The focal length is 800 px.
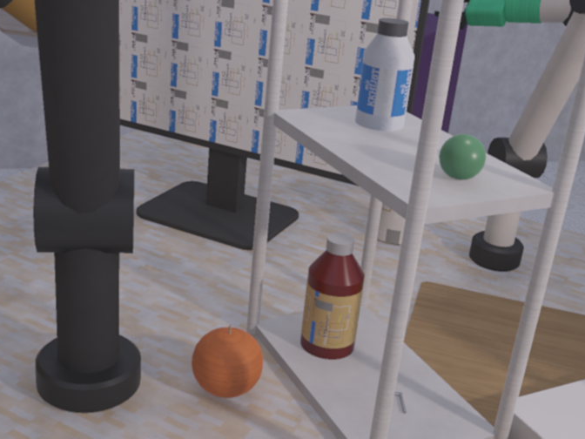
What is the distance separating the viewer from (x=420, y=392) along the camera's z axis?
85.5 cm

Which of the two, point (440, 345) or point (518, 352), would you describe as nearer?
point (518, 352)

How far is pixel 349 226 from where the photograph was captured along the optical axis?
126.8 centimetres

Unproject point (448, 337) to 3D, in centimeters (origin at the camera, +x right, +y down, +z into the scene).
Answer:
(19.2, 14.5, 98.8)

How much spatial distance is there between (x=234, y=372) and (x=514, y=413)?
0.278 meters

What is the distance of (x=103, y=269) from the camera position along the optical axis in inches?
29.74

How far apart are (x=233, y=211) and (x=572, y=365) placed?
0.548 metres

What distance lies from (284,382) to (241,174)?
0.444 metres

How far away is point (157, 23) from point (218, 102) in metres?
0.149

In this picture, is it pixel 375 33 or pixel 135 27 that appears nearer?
pixel 375 33

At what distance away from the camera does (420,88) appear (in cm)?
229.2

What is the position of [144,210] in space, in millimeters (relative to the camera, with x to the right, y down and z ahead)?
(-228, -14, 1228)

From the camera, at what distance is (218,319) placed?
97.8 centimetres

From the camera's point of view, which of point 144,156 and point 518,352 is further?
point 144,156

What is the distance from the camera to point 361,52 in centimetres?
106.2

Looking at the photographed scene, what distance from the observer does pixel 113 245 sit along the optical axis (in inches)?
28.96

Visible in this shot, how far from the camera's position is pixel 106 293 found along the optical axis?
0.769 metres
